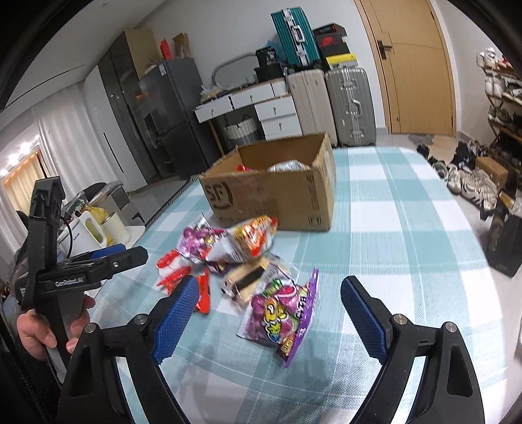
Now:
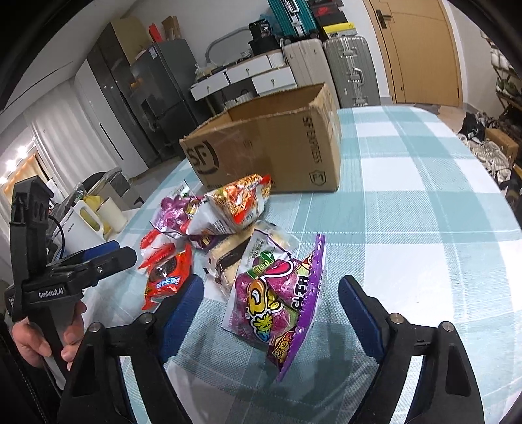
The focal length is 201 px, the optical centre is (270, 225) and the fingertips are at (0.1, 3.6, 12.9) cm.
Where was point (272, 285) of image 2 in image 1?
[282, 302]
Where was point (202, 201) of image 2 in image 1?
[222, 235]
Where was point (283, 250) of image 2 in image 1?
[288, 278]
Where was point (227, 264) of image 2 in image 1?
[241, 286]
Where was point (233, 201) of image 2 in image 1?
[250, 238]
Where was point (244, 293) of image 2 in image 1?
[261, 307]
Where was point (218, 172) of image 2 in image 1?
[231, 208]
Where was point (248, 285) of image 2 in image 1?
[264, 301]
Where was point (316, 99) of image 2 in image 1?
[318, 158]
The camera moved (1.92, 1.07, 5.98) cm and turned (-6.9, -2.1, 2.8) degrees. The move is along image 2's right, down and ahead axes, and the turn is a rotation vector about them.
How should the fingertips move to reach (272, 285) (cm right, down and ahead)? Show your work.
In image 1: (282, 302)
Lens distortion: small
Corrected for the turn = (282, 302) rotated by (6.9, 2.1, -2.8) degrees = (292, 275)
Parallax in x = 292 − 272 = 20 px
Pixels from centre = 292 − 270 = 22 px
Depth = (focal length × move right − pixels from centre × move ahead) / parallax = (201 × 1.92 − 22 × 5.98) / 20 = (385.92 − 131.56) / 20 = 254.36 / 20 = 12.7 cm
Right of the camera ≈ 0.1 cm
Down from the camera ≈ 4.0 cm
From the fingertips = (right, down, depth) − fingertips = (0.1, 4.0, 12.7) − (0.1, 3.6, 12.9) = (0.0, 0.4, -0.2) cm
Between the fingers? yes
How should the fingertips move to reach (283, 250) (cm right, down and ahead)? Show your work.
In image 1: (288, 278)
Lens distortion: too large to triangulate
Estimated depth ≈ 14.7 cm
Right of the camera = (x − centre x) × depth / focal length = (283 − 270) × 14.7 / 201 = 1.0 cm
Down from the camera = (y − centre y) × depth / focal length = (250 − 225) × 14.7 / 201 = 1.8 cm
From the fingertips = (right, down, depth) − fingertips = (1.0, 1.8, 14.7) − (0.1, 3.6, 12.9) = (0.9, -1.8, 1.8) cm
Between the fingers? no
